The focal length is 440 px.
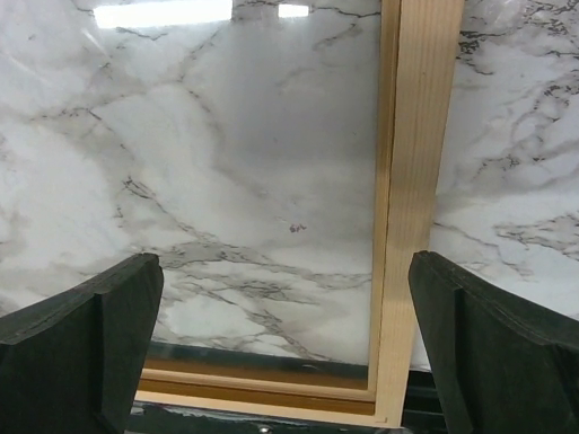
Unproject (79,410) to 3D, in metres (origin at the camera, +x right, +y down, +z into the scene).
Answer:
(-0.045, 0.042, 0.098)

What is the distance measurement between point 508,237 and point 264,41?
0.395ft

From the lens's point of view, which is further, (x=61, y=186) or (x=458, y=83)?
(x=61, y=186)

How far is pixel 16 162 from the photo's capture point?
19.0 cm

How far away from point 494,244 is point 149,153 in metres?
0.143

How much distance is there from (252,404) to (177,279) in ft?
0.319

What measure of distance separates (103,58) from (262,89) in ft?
0.181

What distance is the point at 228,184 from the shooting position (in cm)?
17.9

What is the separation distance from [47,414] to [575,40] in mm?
159

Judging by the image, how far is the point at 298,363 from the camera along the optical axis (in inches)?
10.49

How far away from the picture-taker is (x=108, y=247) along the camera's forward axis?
22.0 centimetres

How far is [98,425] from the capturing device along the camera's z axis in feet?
0.347

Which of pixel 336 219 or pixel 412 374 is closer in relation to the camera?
pixel 336 219

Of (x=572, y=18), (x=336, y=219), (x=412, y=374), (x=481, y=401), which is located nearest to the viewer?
(x=481, y=401)

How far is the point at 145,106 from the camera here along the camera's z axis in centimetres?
16.0

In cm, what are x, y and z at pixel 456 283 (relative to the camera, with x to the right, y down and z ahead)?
(4.1, 1.6, 10.9)

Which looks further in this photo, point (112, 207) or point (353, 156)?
point (112, 207)

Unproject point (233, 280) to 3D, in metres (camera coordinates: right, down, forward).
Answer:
(-0.028, 0.031, 0.221)

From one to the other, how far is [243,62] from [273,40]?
13 mm

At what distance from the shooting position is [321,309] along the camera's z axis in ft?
0.744

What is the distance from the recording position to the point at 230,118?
158 millimetres

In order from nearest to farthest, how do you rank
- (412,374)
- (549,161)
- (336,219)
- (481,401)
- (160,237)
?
(481,401)
(549,161)
(336,219)
(160,237)
(412,374)

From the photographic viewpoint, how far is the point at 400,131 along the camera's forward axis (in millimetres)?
130
